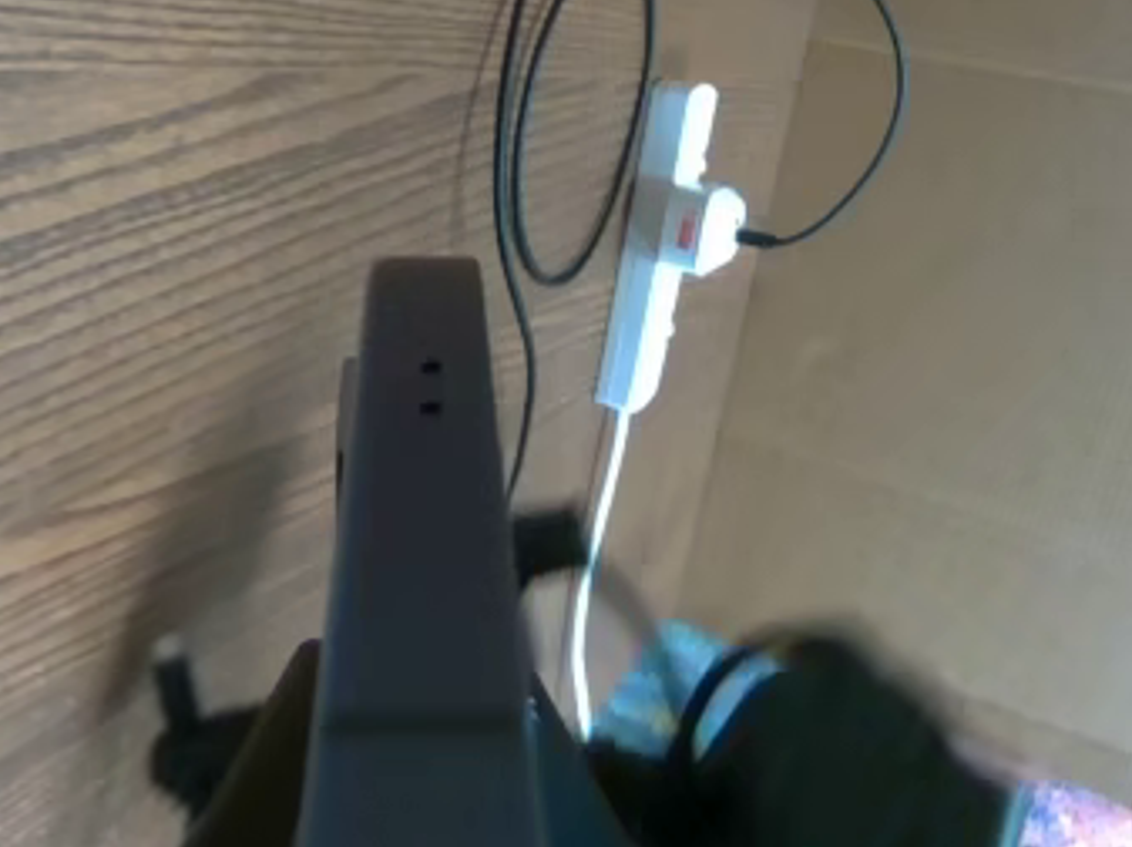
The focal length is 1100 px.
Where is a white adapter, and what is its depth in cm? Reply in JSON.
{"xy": [683, 213], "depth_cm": 63.6}
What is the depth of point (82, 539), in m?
0.315
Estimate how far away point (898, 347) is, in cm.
98.2
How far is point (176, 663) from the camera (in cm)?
37.2
